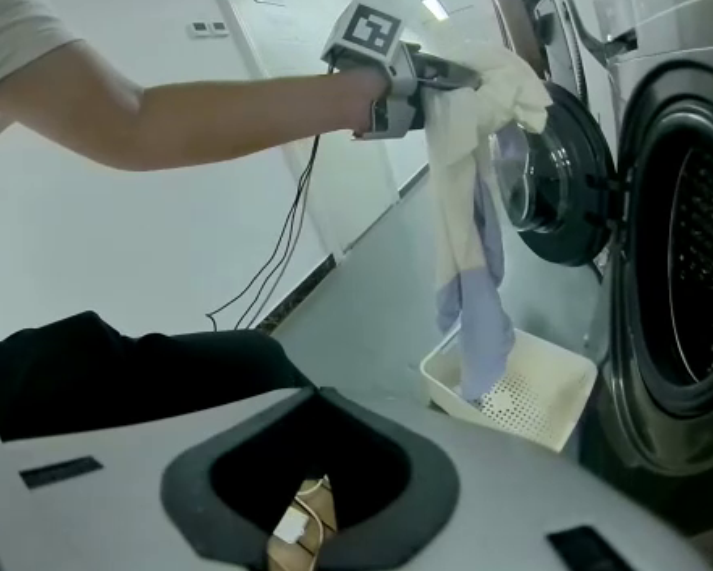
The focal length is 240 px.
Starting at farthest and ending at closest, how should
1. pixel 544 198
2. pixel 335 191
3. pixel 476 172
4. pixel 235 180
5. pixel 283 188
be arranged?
1. pixel 335 191
2. pixel 283 188
3. pixel 235 180
4. pixel 544 198
5. pixel 476 172

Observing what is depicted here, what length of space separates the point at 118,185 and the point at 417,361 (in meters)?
1.176

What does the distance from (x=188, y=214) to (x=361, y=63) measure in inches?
33.36

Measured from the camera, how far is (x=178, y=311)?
2.548 feet

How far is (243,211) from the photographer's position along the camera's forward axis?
97.0 centimetres

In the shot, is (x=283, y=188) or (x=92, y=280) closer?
(x=92, y=280)

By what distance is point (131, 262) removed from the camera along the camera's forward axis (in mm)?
626

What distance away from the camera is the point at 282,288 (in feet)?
3.863

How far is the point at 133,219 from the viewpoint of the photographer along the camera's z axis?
0.614m

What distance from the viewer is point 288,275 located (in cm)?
120.7

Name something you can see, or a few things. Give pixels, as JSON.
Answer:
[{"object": "clothes", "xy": [474, 236]}, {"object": "basket", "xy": [539, 405]}]

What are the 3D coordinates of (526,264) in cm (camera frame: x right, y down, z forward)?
(75.0, -8.6, 99.5)

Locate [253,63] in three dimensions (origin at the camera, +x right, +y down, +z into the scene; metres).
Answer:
(-0.473, -1.097, 0.879)

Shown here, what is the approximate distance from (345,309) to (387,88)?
0.958 meters

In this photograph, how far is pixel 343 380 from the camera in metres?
0.821

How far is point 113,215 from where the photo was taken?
22.03 inches

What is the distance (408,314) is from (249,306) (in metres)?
0.688

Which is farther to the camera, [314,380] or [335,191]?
[335,191]
